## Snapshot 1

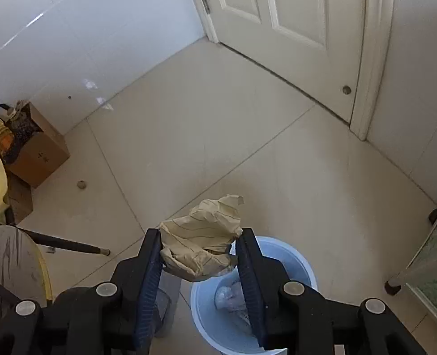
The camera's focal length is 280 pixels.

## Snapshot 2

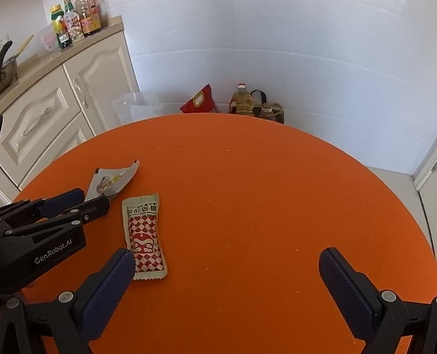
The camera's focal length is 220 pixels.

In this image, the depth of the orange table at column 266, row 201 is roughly 20 cm.
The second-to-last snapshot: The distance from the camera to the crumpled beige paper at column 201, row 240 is 12 cm.
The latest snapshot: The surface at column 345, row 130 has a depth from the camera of 102 cm.
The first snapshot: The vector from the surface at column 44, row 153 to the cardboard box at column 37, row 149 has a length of 4 cm.
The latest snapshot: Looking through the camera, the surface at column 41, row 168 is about 62 cm away.
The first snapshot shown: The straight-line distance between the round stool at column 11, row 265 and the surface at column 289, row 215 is 78 cm.
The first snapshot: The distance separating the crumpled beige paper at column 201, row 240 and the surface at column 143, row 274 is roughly 4 cm.
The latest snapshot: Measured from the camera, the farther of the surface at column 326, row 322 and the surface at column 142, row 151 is the surface at column 142, row 151.
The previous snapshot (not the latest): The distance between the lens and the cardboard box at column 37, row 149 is 106 cm.
